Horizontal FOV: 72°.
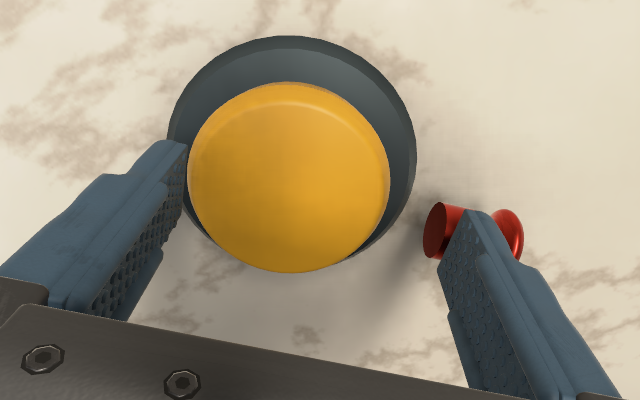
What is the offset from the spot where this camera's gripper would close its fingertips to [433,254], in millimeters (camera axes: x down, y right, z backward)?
(17, 42, -11)

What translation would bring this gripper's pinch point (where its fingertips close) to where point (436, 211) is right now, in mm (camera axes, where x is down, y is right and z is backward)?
(1, 45, -17)

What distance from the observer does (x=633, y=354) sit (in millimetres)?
239

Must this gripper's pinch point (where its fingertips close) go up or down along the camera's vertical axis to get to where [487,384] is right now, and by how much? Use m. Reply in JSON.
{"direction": "down", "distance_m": 0.043}

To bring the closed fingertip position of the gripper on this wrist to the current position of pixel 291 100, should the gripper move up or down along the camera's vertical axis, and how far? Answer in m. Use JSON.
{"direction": "up", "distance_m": 0.038}

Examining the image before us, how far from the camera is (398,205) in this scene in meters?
0.193

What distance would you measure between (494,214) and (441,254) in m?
0.031

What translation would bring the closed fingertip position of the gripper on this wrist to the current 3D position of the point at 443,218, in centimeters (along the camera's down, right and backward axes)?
(0.3, 4.6, -0.9)

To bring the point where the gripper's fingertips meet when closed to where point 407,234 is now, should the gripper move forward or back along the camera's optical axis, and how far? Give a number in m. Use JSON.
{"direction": "forward", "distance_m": 0.052}

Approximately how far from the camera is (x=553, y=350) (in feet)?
0.316

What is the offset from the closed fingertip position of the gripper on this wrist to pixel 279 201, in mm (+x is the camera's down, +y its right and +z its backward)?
(-3, -15, -11)

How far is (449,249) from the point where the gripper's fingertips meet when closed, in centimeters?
4.8

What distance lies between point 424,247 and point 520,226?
0.036 m

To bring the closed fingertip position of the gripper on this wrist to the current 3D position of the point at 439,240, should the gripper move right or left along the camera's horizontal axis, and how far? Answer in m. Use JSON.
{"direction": "right", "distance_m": 0.044}

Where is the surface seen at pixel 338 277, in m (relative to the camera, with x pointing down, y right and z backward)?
(0.038, 0.009, -0.216)

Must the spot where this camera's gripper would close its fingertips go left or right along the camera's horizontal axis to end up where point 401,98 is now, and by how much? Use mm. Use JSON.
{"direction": "right", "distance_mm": 33}

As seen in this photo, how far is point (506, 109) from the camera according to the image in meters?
0.179

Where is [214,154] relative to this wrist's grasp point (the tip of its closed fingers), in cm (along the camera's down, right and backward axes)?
(-2.0, -3.8, -0.4)

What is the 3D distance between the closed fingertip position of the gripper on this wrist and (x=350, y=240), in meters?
0.026
